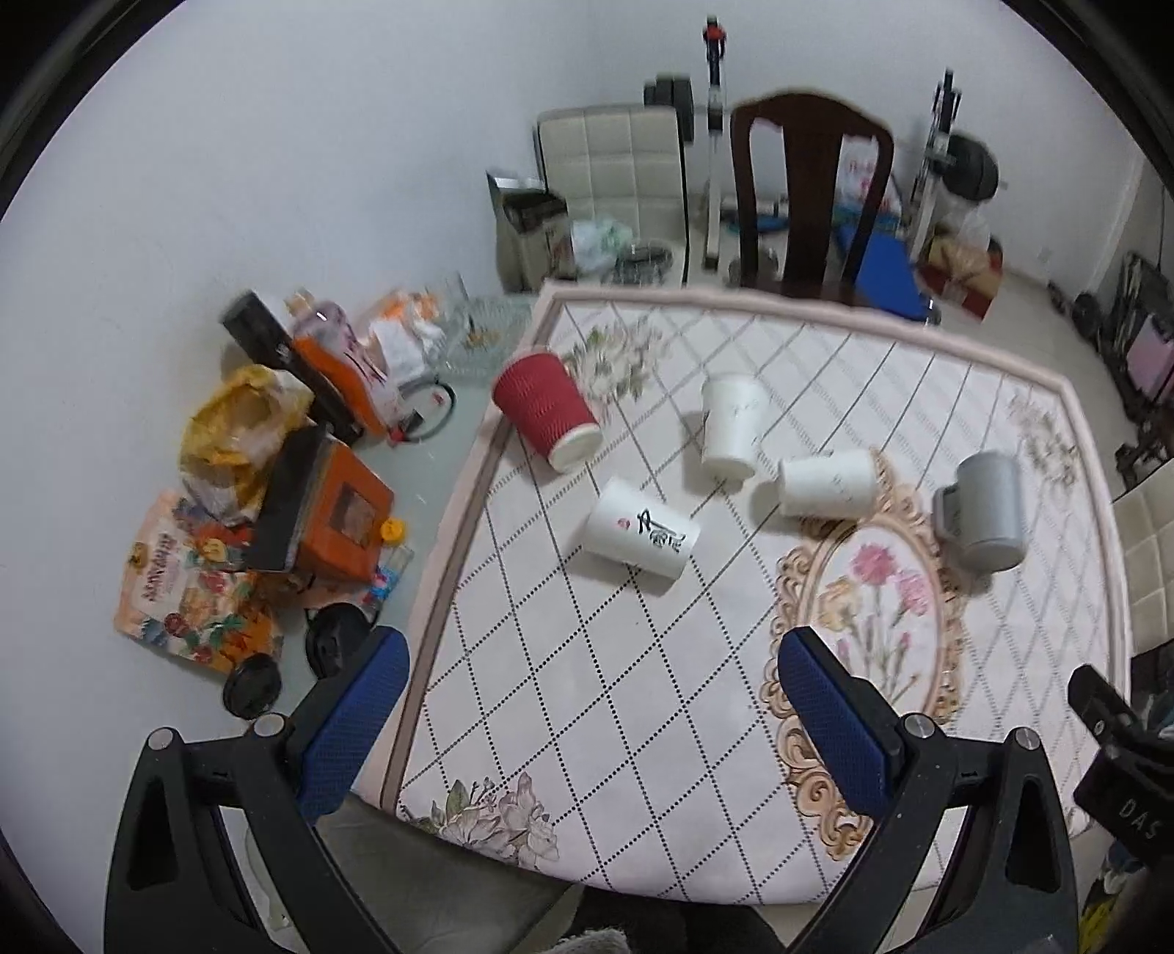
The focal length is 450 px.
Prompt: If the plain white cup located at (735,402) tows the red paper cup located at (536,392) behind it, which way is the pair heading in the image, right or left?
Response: right

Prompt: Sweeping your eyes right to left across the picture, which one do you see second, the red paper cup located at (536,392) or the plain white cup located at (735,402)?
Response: the red paper cup

